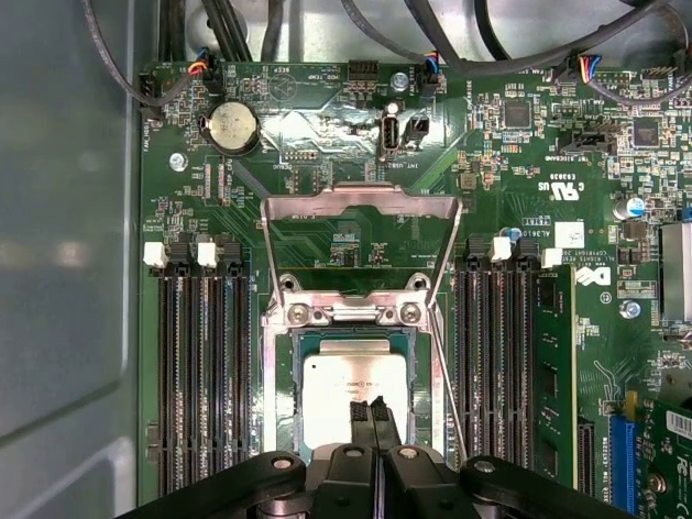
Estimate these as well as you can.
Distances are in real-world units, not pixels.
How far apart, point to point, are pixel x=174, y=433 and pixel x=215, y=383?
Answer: 2.7 cm.
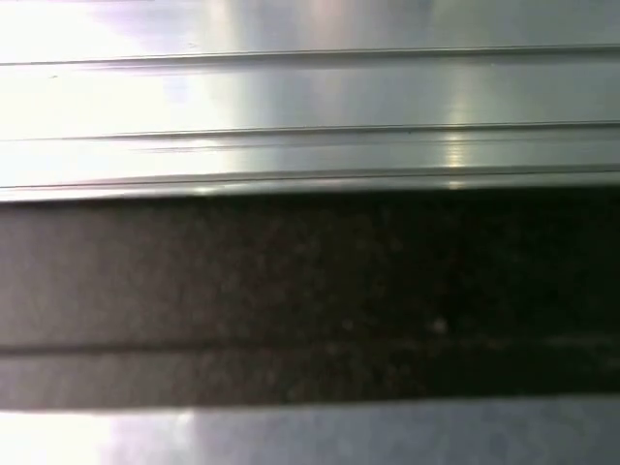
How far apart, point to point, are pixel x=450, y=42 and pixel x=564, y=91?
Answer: 6.1 cm.
